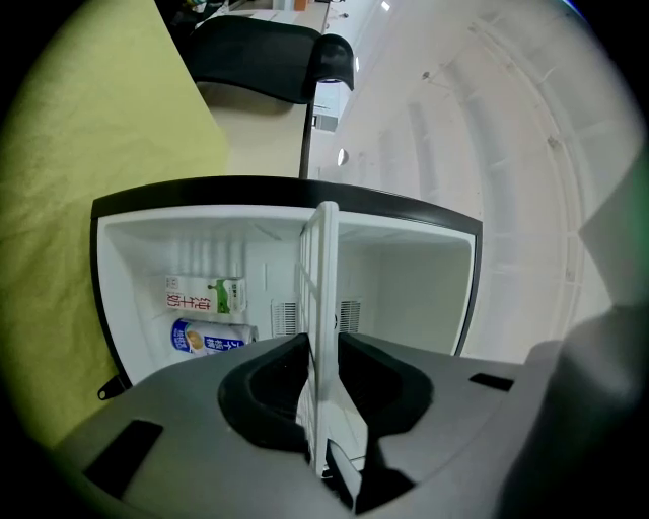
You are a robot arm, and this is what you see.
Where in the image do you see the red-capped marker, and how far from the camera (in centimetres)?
Not in the image
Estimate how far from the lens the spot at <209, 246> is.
Approximately 26.1cm
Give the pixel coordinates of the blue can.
<212, 337>
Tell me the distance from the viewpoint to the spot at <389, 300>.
Approximately 29.5cm
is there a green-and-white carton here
Yep
